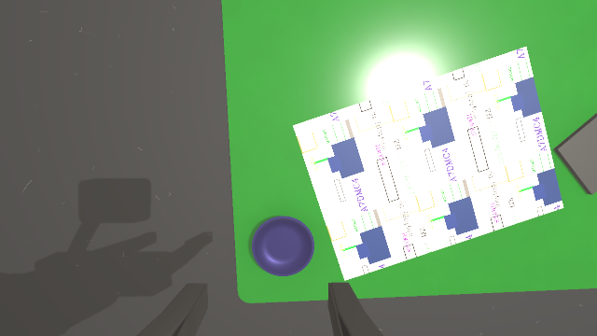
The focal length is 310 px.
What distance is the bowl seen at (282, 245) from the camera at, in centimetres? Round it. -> approximately 38 centimetres
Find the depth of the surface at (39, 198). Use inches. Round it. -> approximately 15 inches
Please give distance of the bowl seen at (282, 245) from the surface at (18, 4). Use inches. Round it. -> approximately 16 inches
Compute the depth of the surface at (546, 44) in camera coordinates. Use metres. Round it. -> approximately 0.37 metres
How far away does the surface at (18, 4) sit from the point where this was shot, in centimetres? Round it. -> approximately 35 centimetres
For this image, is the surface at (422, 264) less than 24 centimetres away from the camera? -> no
